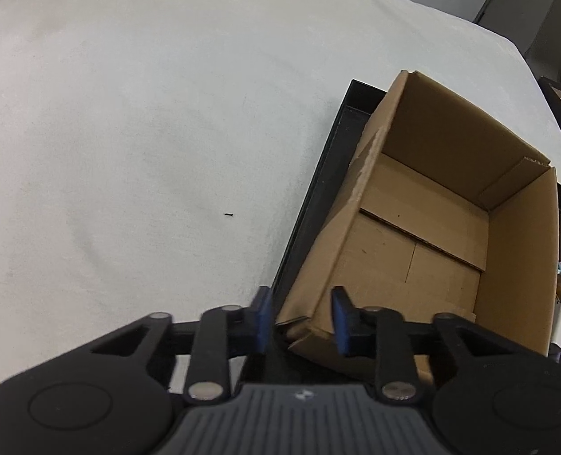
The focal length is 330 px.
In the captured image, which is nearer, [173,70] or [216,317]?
[216,317]

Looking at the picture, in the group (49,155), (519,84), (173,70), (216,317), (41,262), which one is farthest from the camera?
(519,84)

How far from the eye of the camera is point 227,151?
0.283m

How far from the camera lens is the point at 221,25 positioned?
36.9 cm

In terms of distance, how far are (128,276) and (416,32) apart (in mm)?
523

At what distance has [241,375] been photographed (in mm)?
204

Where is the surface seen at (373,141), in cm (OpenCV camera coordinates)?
(5.6, -5.2, 19.2)

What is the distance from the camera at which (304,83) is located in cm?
33.5

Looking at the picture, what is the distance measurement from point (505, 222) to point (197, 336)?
0.279 m

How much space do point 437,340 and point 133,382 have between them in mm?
80

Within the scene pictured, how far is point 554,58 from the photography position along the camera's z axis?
1.707 feet

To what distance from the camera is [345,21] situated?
41.1 cm

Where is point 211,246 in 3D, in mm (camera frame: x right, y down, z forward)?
(-51, 14, 244)

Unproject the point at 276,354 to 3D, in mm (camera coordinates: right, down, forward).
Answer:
(-3, 88, 217)

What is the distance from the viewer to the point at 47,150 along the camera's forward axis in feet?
0.858

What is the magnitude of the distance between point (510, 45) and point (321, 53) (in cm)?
47.2

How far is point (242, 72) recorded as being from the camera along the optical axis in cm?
33.2

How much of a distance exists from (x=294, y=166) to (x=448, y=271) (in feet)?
0.530

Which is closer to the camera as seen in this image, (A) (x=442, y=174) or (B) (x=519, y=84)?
(A) (x=442, y=174)

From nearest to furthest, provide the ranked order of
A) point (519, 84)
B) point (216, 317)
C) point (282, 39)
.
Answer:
point (216, 317)
point (282, 39)
point (519, 84)

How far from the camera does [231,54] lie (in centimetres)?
34.4

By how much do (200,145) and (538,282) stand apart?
29.5 centimetres

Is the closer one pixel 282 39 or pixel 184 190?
pixel 184 190
